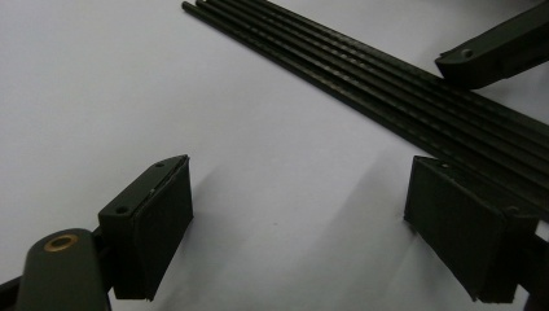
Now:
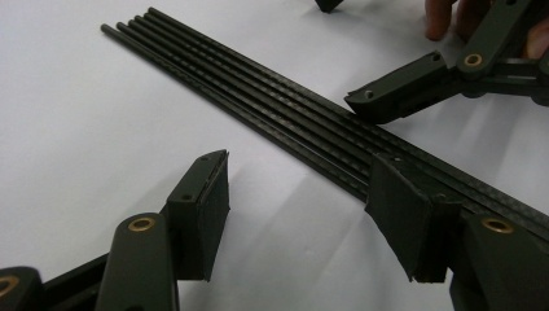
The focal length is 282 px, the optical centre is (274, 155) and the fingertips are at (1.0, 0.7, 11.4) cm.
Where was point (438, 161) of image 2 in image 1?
[545, 127]
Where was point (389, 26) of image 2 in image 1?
out of view
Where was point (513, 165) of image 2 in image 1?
out of view
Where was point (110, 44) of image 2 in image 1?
[190, 20]
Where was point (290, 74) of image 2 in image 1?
[371, 42]
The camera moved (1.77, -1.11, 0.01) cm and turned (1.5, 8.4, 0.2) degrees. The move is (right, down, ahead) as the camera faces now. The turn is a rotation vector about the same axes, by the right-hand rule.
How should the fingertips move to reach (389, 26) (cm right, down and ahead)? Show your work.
In image 1: out of view, so can't triangulate
Estimated depth ~ 17.8 cm
Right of the camera = (x - centre x) * depth / focal length = (389 - 274) * 17.8 / 282 = 7.3 cm
Down from the camera = (y - centre y) * depth / focal length = (26 - 155) * 17.8 / 282 = -8.1 cm
Offset = (right, down, depth) - fingertips = (7.3, -8.1, 17.8) - (1.0, 0.7, 11.4) = (6.3, -8.8, 6.4) cm
If I closed now, would that point be between the fingertips? no
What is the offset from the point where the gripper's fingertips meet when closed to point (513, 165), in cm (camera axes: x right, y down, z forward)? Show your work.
In image 1: out of view, so can't triangulate
Estimated depth ~ 13.9 cm
Right of the camera = (x - centre x) * depth / focal length = (513 - 274) * 13.9 / 282 = 11.8 cm
Down from the camera = (y - centre y) * depth / focal length = (165 - 155) * 13.9 / 282 = 0.5 cm
Offset = (right, down, depth) - fingertips = (11.8, 0.5, 13.9) - (1.0, 0.7, 11.4) = (10.8, -0.2, 2.5) cm
If I closed now, would that point be between the fingertips? no
